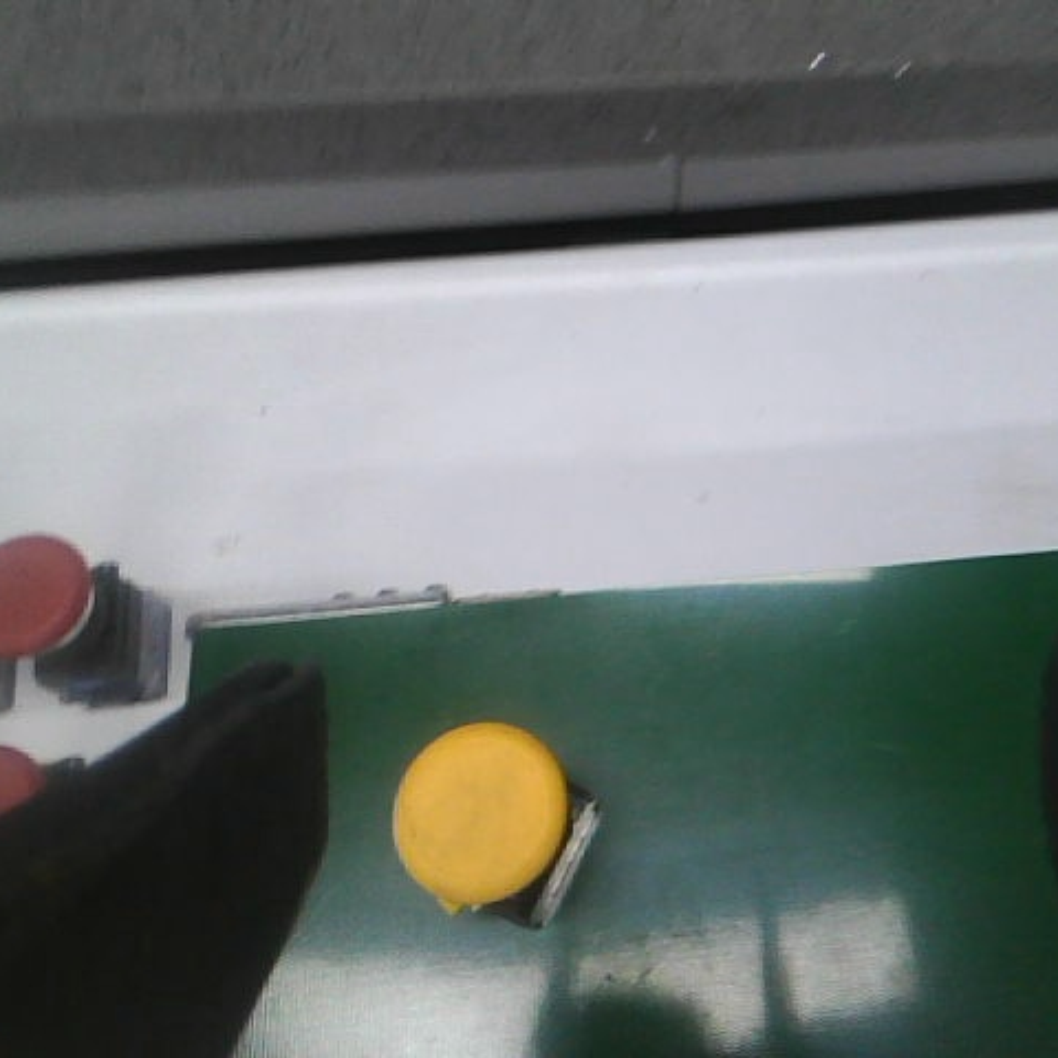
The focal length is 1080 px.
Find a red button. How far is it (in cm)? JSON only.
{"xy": [31, 578], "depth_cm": 32.7}
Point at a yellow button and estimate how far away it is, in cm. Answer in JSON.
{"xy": [483, 794], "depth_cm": 24.1}
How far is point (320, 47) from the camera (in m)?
0.378
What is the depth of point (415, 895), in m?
0.299
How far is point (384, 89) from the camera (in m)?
0.372
